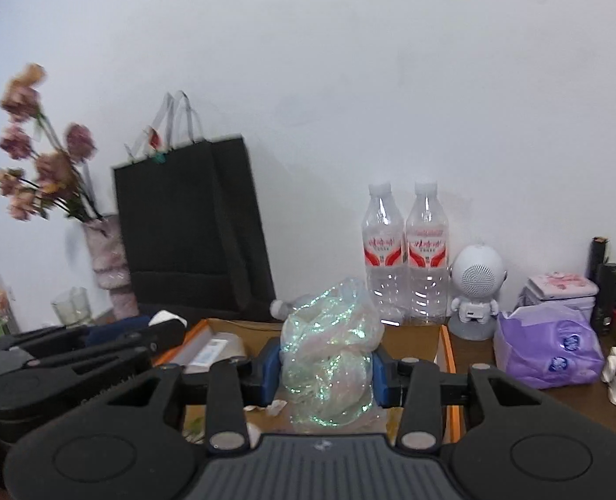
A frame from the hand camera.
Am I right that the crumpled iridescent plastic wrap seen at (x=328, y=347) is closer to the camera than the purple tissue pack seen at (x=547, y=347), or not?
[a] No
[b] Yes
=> b
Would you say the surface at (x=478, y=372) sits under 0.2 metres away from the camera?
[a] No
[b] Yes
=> b
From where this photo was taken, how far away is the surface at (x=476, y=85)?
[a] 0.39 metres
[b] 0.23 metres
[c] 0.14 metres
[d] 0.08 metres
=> a
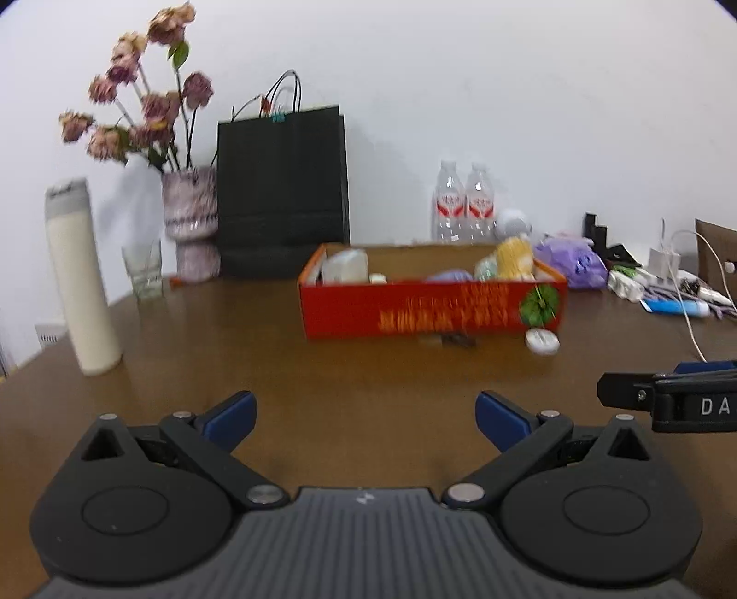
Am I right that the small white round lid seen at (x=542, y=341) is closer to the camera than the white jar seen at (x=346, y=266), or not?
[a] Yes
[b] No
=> a
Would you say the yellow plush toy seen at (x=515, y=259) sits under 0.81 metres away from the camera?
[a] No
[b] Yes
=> b
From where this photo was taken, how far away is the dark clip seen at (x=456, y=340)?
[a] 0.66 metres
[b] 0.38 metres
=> b
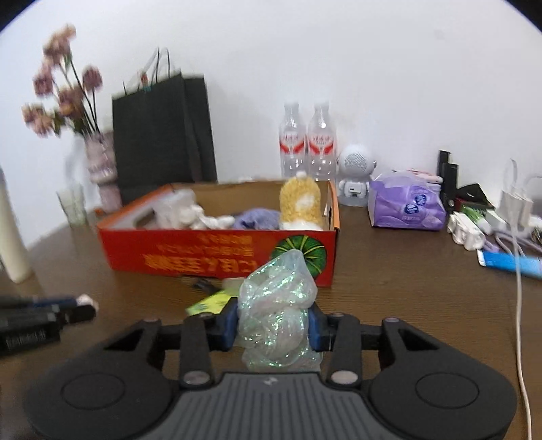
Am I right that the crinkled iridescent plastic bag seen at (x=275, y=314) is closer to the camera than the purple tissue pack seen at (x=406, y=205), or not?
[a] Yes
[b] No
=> a
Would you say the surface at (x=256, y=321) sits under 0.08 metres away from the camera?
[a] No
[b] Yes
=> a
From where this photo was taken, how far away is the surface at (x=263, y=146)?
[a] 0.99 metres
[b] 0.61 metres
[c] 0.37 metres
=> b
